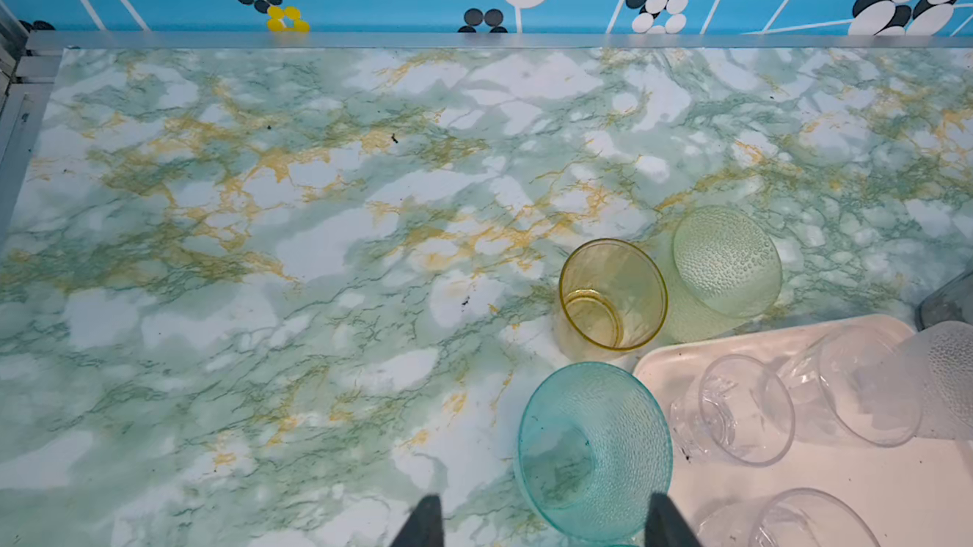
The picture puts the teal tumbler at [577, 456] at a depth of 349 millimetres.
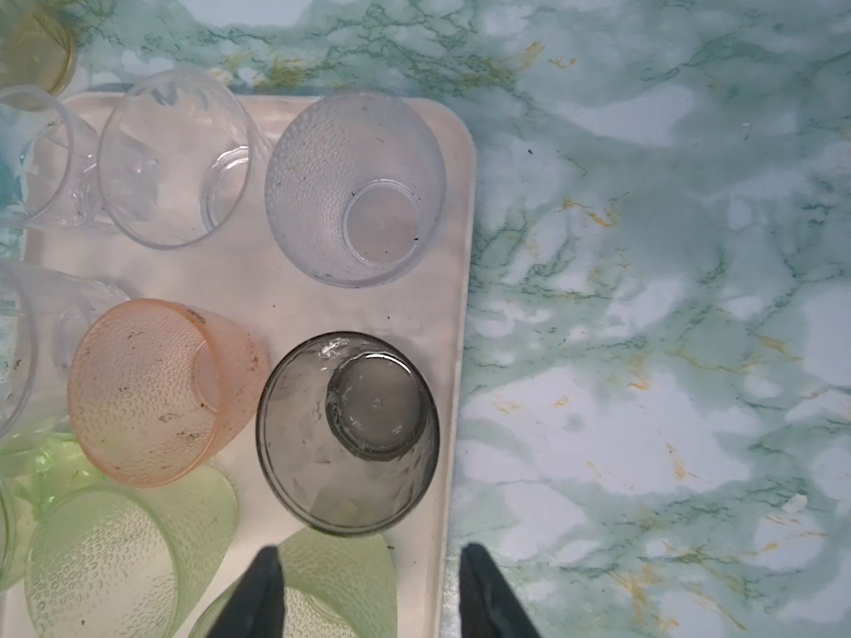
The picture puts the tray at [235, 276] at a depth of 284 millimetres.
